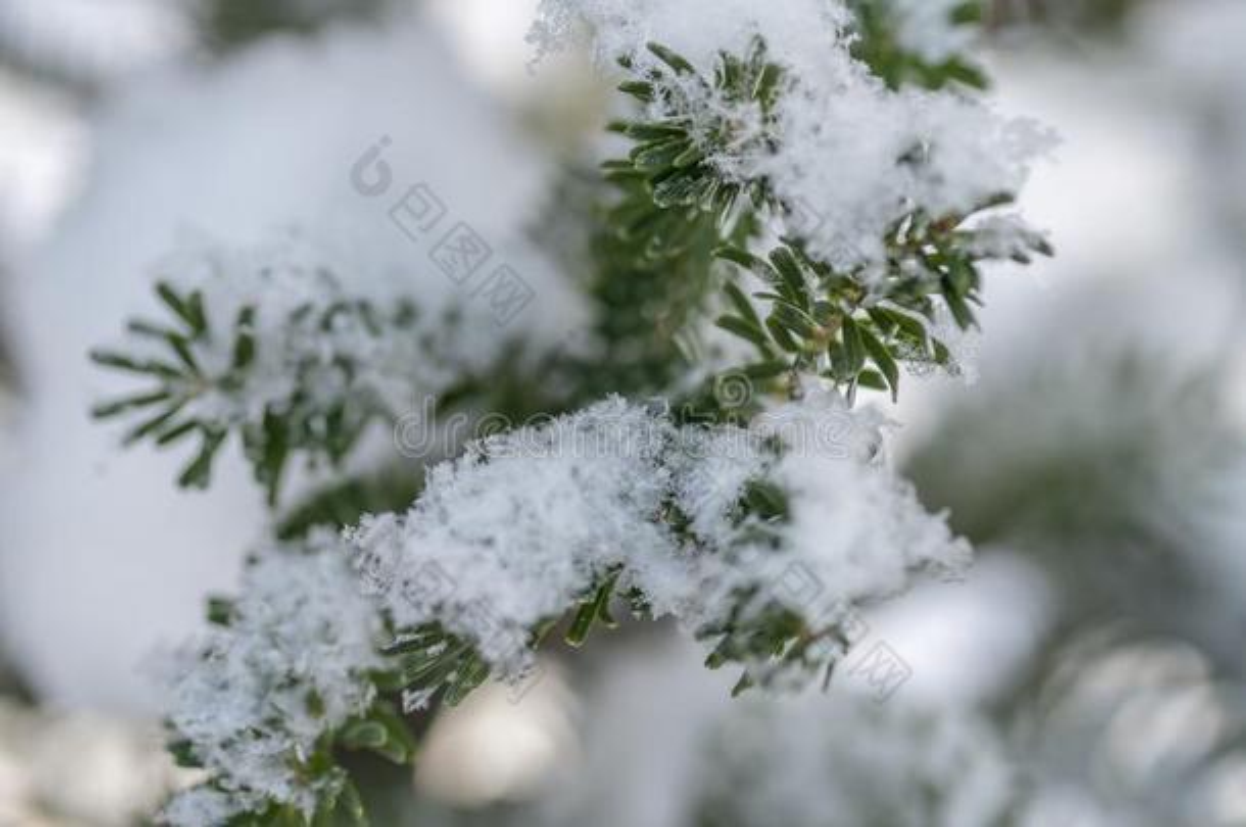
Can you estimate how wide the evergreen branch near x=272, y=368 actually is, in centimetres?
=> about 5.7 centimetres
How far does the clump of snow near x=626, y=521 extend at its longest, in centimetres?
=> about 10.7 centimetres
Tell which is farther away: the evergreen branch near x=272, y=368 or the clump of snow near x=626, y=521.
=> the evergreen branch
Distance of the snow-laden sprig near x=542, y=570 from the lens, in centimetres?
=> about 34.8 centimetres
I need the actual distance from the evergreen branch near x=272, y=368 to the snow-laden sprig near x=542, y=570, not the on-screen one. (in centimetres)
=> about 13.0 centimetres
